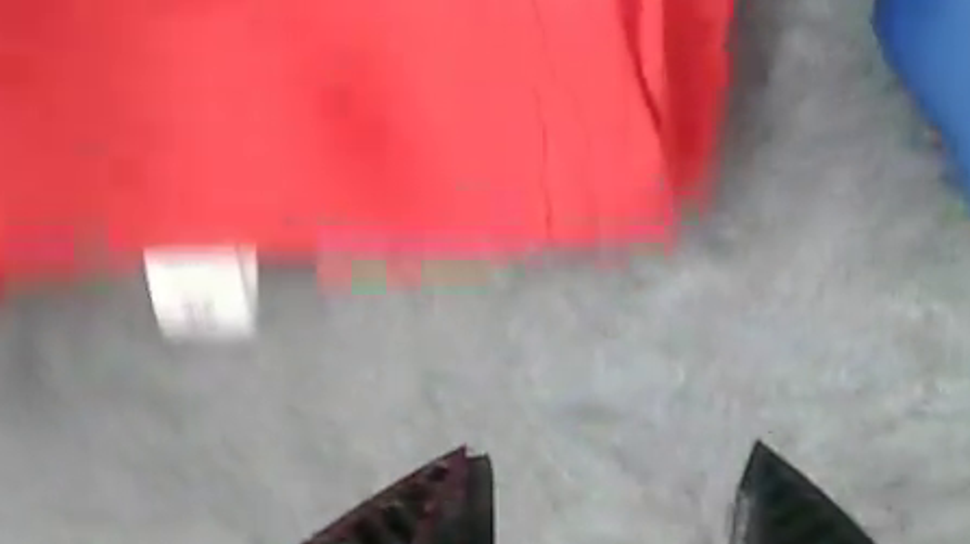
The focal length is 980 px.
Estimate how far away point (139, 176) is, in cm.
15.1
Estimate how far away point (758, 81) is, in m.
0.149
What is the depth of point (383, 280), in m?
0.166
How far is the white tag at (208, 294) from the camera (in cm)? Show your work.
Real size ≈ 1.8 cm
Opposite edges: (150, 294), (257, 294)
Size in pixels = 257 - 150 = 107 px
Distance from the camera = focal length × real size / size in pixels = 980 × 1.8 / 107 = 16.5 cm
